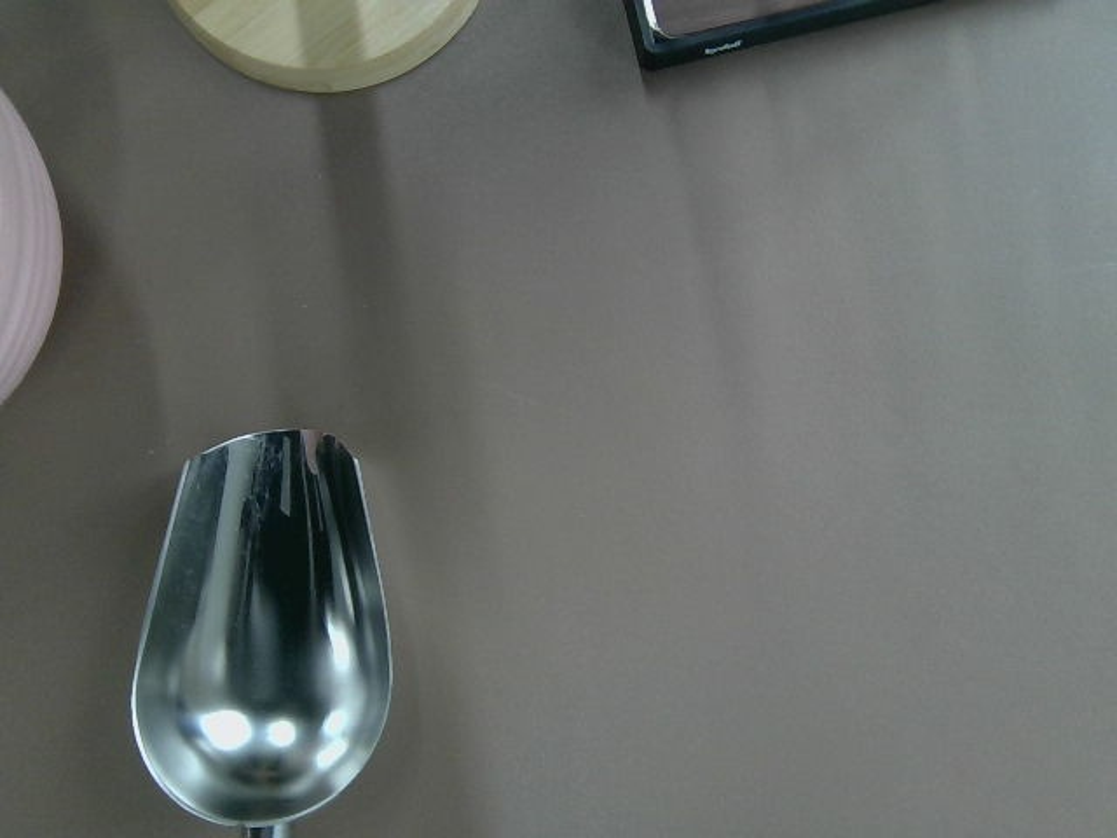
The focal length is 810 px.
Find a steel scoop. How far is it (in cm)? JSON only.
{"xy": [262, 685], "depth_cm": 31.2}
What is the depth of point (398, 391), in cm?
35.0
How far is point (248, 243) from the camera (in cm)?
35.1
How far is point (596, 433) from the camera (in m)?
0.351
